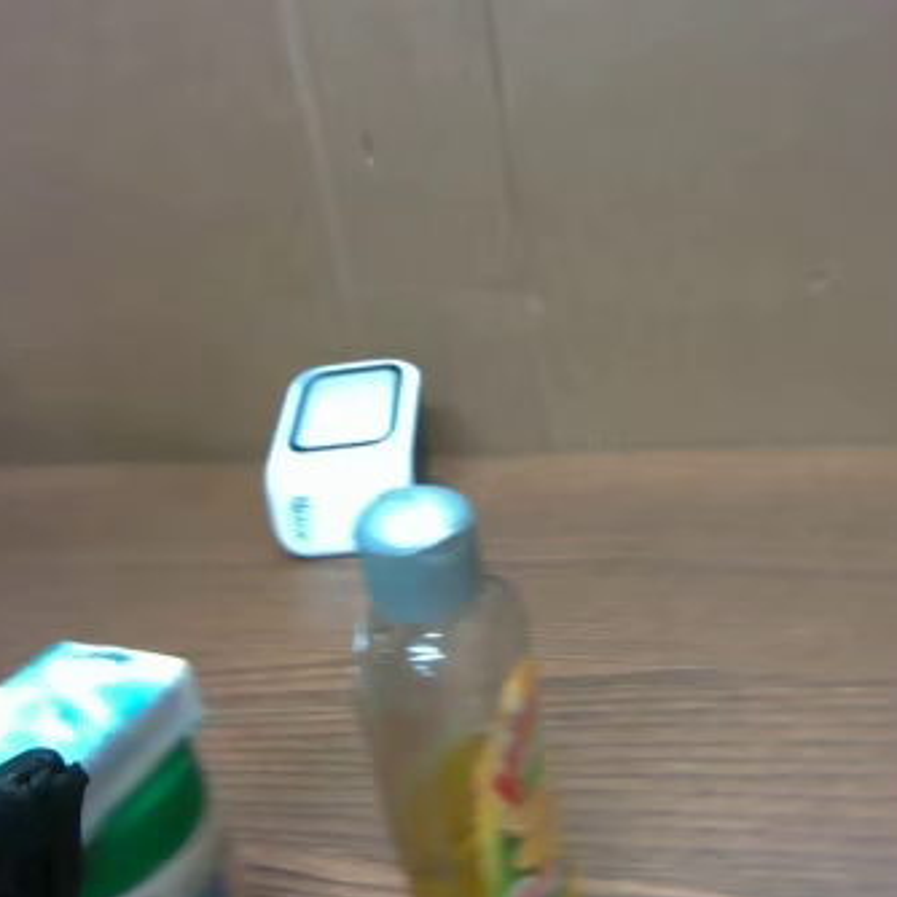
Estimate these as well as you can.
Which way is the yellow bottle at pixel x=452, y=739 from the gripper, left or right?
left

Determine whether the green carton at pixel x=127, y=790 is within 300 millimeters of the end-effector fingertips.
yes

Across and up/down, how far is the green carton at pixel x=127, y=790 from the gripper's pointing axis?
118 millimeters to the left, 114 millimeters down

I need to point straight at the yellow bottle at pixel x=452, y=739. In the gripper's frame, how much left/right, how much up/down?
22 millimeters to the left, 83 millimeters down

